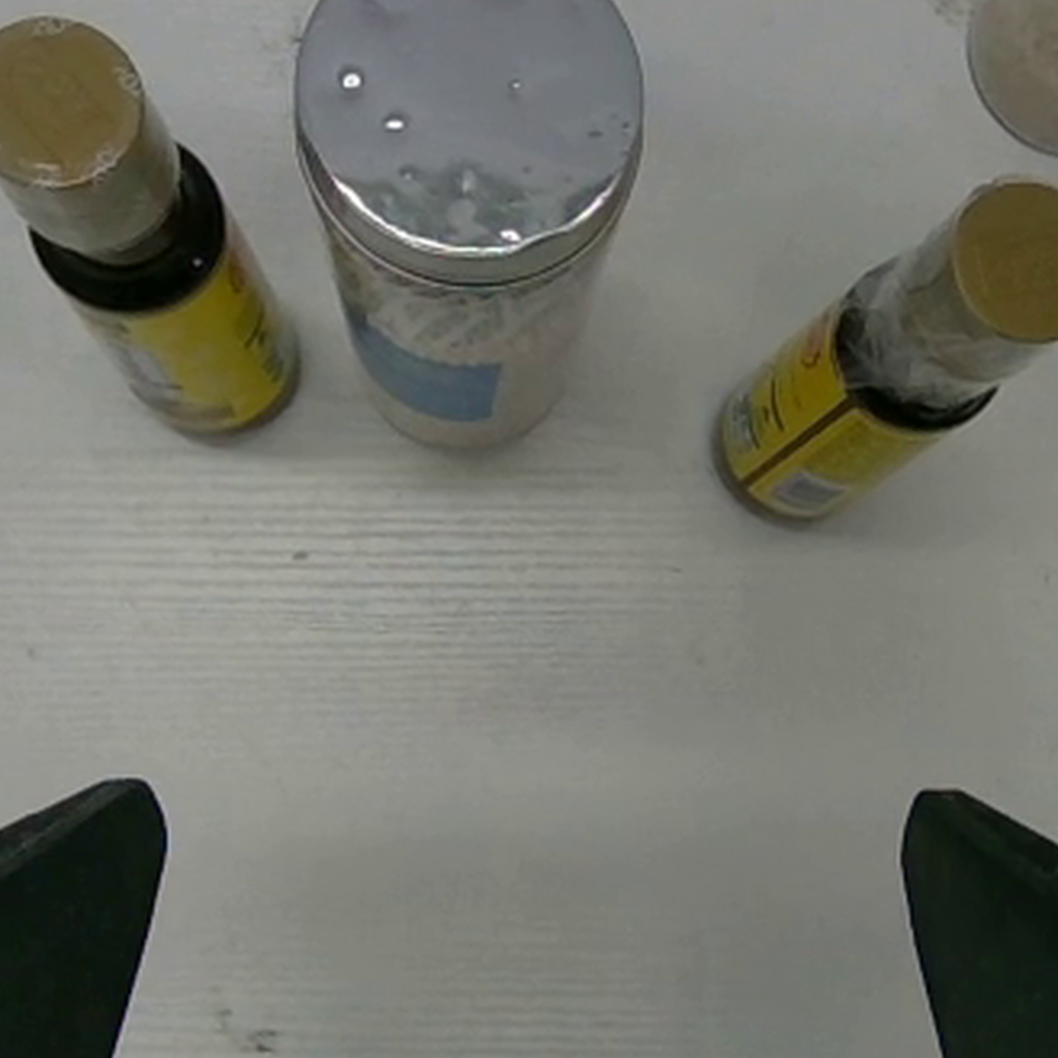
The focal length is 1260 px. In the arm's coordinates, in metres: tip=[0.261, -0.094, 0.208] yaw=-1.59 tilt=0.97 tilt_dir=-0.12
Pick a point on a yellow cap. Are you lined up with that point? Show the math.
Yellow cap: at (59, 117)
Where the gripper would land, going straight down: (460, 785)
Gap right in the picture ≈ -0.069 m
Gap up in the picture ≈ 0.103 m
Picture right, in the arm's axes = (cos(yaw), sin(yaw)) = (cos(-1.59), sin(-1.59)) = (-0.019, -1.000)
Picture up, in the arm's axes = (-sin(yaw), cos(yaw)) = (1.000, -0.019)
Move = gap right * picture right + gap up * picture up = -0.069 * (-0.019, -1.000) + 0.103 * (1.000, -0.019) = (0.104, 0.067) m
Goal = tip + move = (0.261, -0.094) + (0.104, 0.067) = (0.365, -0.027) m
Length of the move = sqrt(0.104^2 + 0.067^2) = 0.124 m
Lined up (within 0.02 m)? 0.124 >= 0.02, so no
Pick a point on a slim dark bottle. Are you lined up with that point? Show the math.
Slim dark bottle: at (136, 242)
Where the gripper would land, going straight down: (460, 785)
Gap right in the picture ≈ -0.063 m
Gap up in the picture ≈ 0.095 m
Picture right, in the arm's axes = (cos(yaw), sin(yaw)) = (cos(-1.59), sin(-1.59)) = (-0.019, -1.000)
Picture up, in the arm's axes = (-sin(yaw), cos(yaw)) = (1.000, -0.019)
Move = gap right * picture right + gap up * picture up = -0.063 * (-0.019, -1.000) + 0.095 * (1.000, -0.019) = (0.096, 0.061) m
Goal = tip + move = (0.261, -0.094) + (0.096, 0.061) = (0.357, -0.033) m
Length of the move = sqrt(0.096^2 + 0.061^2) = 0.114 m
Lined up (within 0.02 m)? 0.114 >= 0.02, so no
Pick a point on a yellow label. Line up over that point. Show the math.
Yellow label: at (802, 445)
Where the gripper would land, going straight down: (460, 785)
Gap right in the picture ≈ 0.075 m
Gap up in the picture ≈ 0.078 m
Picture right, in the arm's axes = (cos(yaw), sin(yaw)) = (cos(-1.59), sin(-1.59)) = (-0.019, -1.000)
Picture up, in the arm's axes = (-sin(yaw), cos(yaw)) = (1.000, -0.019)
Move = gap right * picture right + gap up * picture up = 0.075 * (-0.019, -1.000) + 0.078 * (1.000, -0.019) = (0.077, -0.076) m
Goal = tip + move = (0.261, -0.094) + (0.077, -0.076) = (0.338, -0.170) m
Length of the move = sqrt(0.077^2 + (-0.076)^2) = 0.108 m
Lined up already (within 0.02 m)? 0.108 >= 0.02, so no
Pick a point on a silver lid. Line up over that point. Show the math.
Silver lid: at (467, 98)
Where the gripper would land, going straight down: (460, 785)
Gap right in the picture ≈ -0.007 m
Gap up in the picture ≈ 0.111 m
Picture right, in the arm's axes = (cos(yaw), sin(yaw)) = (cos(-1.59), sin(-1.59)) = (-0.019, -1.000)
Picture up, in the arm's axes = (-sin(yaw), cos(yaw)) = (1.000, -0.019)
Move = gap right * picture right + gap up * picture up = -0.007 * (-0.019, -1.000) + 0.111 * (1.000, -0.019) = (0.111, 0.005) m
Goal = tip + move = (0.261, -0.094) + (0.111, 0.005) = (0.372, -0.089) m
Length of the move = sqrt(0.111^2 + 0.005^2) = 0.111 m
Lined up already (within 0.02 m)? 0.111 >= 0.02, so no
